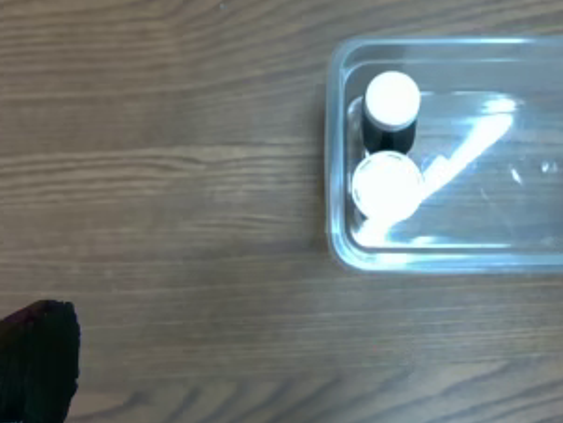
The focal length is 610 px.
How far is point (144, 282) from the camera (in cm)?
40.8
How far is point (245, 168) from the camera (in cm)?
42.7
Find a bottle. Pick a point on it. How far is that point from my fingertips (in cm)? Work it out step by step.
Where the fingertips would meet: at (358, 337), depth: about 9.5 cm
Bottle: at (392, 92), depth: about 32.3 cm
Ahead = object depth - fingertip depth = 32.3 - 9.5 = 22.8 cm
Right of the fingertips: about 1.6 cm
Down from the fingertips: about -5.0 cm
Straight-line distance = sqrt(ahead^2 + right^2 + down^2) = sqrt(22.8^2 + 1.6^2 + (-5.0)^2) = 23.4 cm
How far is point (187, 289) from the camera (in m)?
0.409
